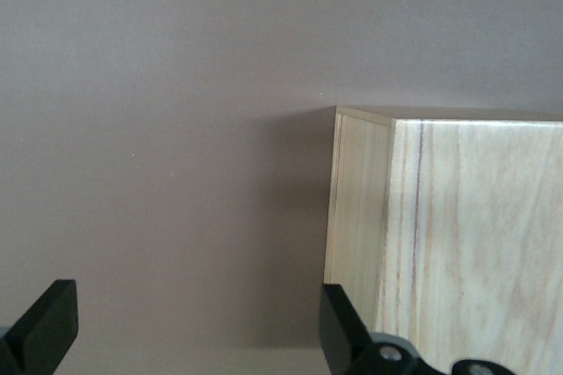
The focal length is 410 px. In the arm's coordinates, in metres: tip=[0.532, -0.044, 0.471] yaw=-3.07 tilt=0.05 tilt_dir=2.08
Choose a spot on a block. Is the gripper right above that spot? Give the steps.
Block: pixel (446, 240)
Where the gripper would land: (212, 152)
Offset right in the picture ≈ 0.254 m
Offset up in the picture ≈ -0.075 m
Picture right, in the arm's axes = (cos(yaw), sin(yaw)) = (cos(-3.07), sin(-3.07)) = (-0.997, -0.072)
Picture up, in the arm's axes = (-sin(yaw), cos(yaw)) = (0.072, -0.997)
Move = offset right * picture right + offset up * picture up = 0.254 * (-0.997, -0.072) + (-0.075) * (0.072, -0.997) = (-0.259, 0.056) m
Target = tip + move = (0.532, -0.044) + (-0.259, 0.056) = (0.273, 0.012) m
Distance to move = sqrt((-0.259)^2 + 0.056^2) = 0.265 m
Lined up (within 0.02 m)? 0.265 >= 0.02, so no
